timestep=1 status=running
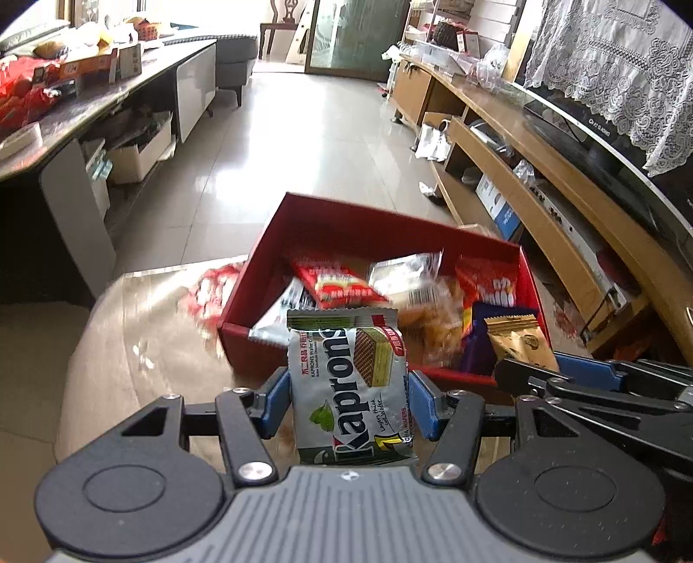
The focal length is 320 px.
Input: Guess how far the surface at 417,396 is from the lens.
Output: 0.124 metres
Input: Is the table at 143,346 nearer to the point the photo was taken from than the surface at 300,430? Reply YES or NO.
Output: NO
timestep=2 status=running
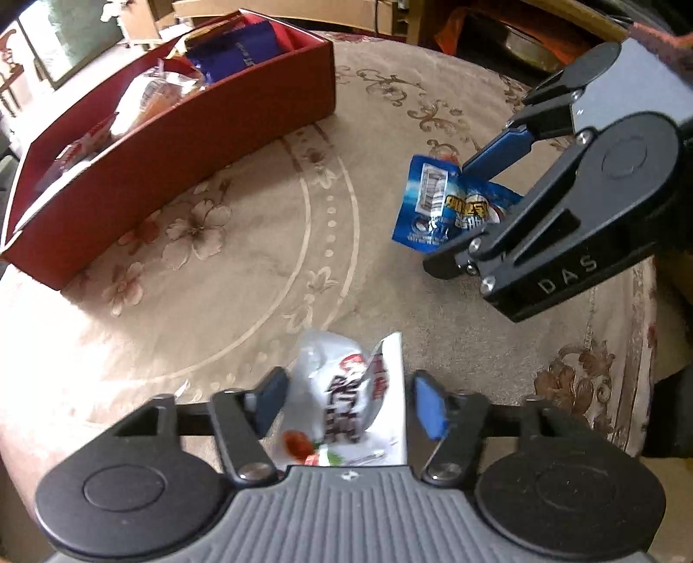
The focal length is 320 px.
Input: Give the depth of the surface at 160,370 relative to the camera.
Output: 0.164 metres
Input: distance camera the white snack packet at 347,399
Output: 0.139 metres
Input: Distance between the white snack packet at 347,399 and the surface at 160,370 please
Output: 0.113 metres
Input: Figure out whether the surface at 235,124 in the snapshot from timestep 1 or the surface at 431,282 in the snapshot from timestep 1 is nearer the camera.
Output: The surface at 431,282 in the snapshot from timestep 1
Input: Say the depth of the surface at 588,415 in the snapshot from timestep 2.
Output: 0.149 metres
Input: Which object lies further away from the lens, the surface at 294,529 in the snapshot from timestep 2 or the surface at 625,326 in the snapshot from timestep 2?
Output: The surface at 625,326 in the snapshot from timestep 2
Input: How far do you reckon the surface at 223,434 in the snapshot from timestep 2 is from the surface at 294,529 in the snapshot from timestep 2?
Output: 0.038 metres
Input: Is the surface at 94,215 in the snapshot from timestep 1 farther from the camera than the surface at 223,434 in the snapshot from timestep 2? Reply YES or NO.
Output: YES
